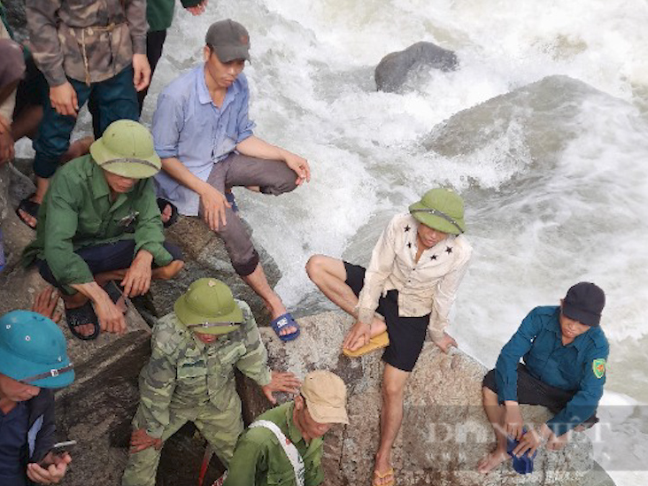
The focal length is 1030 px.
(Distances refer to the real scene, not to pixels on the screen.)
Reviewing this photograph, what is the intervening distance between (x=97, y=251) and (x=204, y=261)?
1.25 metres

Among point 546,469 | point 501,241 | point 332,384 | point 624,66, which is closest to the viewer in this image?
point 332,384

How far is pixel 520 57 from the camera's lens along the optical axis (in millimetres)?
12470

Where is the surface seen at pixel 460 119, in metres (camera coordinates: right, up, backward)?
(1.42, 1.29, -10.77)

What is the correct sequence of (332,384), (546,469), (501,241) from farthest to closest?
(501,241)
(546,469)
(332,384)

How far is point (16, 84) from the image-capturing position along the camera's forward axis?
539 cm

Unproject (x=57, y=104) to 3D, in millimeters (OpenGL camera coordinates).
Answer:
(-1446, 748, -5498)

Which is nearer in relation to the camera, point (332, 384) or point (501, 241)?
point (332, 384)

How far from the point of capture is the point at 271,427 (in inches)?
196

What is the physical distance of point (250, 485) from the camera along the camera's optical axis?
497 cm

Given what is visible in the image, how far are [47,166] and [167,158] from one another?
0.70 meters

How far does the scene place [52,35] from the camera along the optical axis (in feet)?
17.6

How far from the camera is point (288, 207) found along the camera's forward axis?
923 cm

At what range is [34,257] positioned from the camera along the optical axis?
18.1 ft

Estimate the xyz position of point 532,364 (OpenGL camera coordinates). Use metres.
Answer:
(1.19, -0.69, -5.99)

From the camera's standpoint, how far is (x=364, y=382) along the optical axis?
19.9ft

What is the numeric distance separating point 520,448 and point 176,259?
7.22 feet

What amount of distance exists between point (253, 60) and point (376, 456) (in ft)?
21.0

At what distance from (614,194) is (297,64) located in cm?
381

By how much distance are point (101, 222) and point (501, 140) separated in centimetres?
605

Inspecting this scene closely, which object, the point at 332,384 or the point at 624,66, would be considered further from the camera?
the point at 624,66

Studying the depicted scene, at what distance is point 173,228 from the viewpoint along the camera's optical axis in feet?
20.7

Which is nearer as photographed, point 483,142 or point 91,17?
point 91,17
